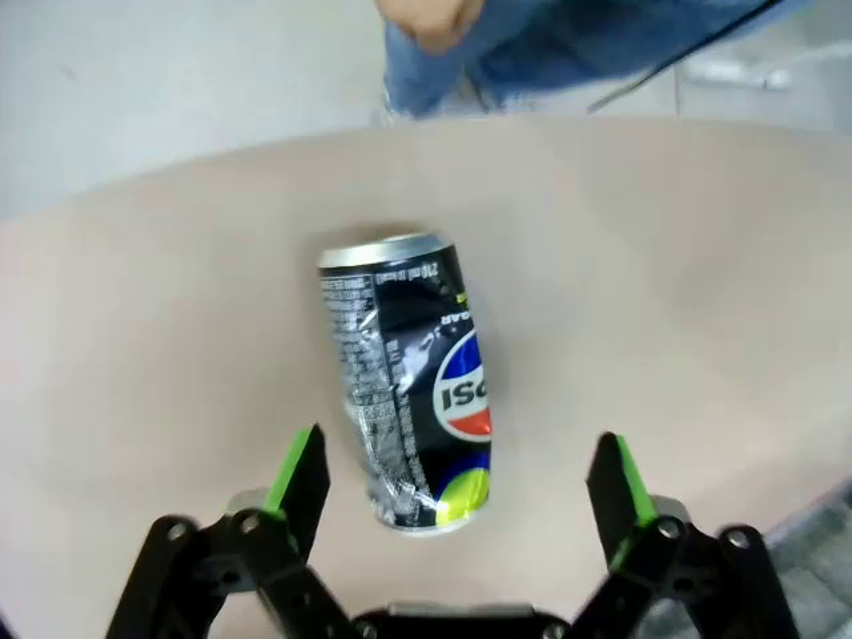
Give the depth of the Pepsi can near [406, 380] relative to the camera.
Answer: 16.9 centimetres
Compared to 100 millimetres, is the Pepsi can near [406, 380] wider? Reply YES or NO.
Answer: NO
